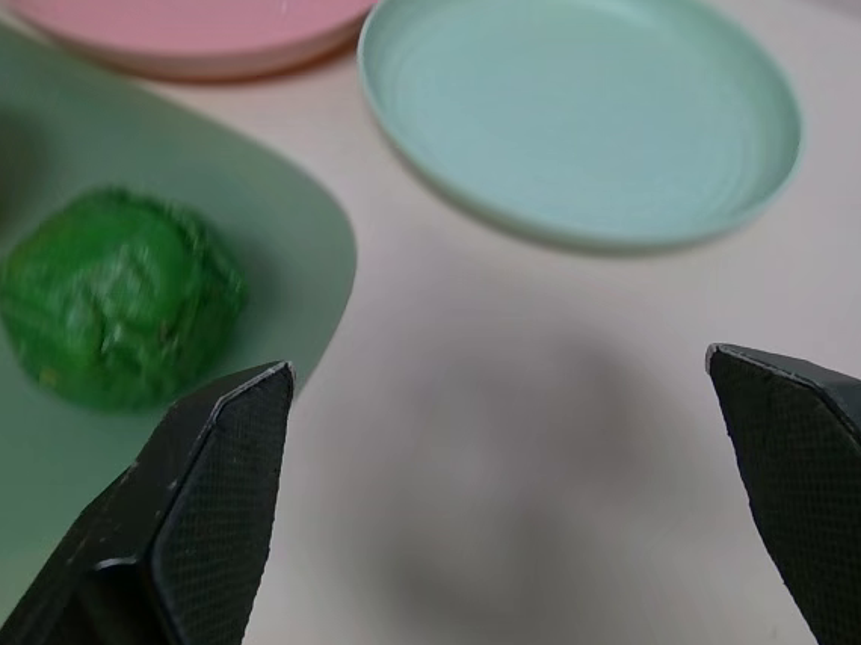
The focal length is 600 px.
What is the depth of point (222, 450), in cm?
7.2
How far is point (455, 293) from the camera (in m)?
0.220
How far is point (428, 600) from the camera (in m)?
0.159
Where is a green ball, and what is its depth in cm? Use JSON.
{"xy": [118, 296], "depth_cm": 15.0}
